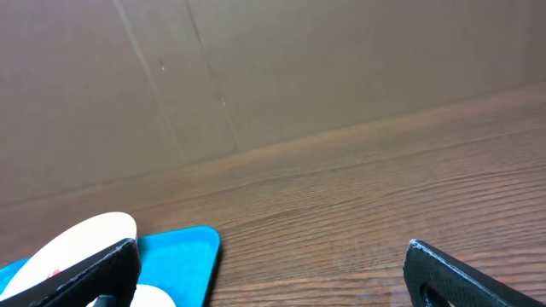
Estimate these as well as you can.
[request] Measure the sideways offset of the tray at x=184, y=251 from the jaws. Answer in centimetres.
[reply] left 12.3
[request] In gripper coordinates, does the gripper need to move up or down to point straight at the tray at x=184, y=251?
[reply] down
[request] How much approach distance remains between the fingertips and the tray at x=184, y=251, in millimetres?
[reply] 223
